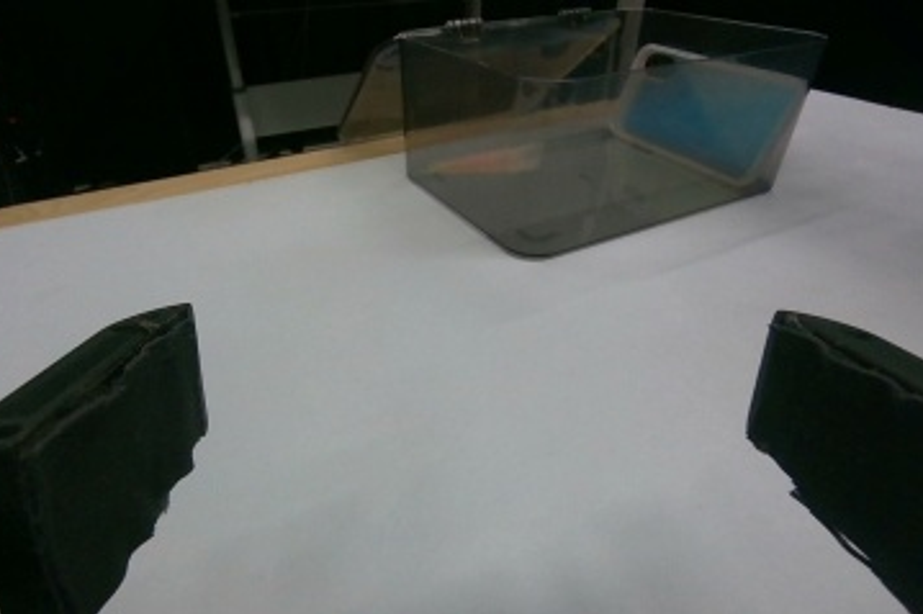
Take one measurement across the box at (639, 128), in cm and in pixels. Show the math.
Physical size ≈ 25.4 cm
Endpoints: (408, 143), (795, 119)
Apparent size = √((795 - 408)² + (143 - 119)²) = 388 px
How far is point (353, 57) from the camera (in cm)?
182.0
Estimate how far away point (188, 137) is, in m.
1.61
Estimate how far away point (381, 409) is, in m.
0.23
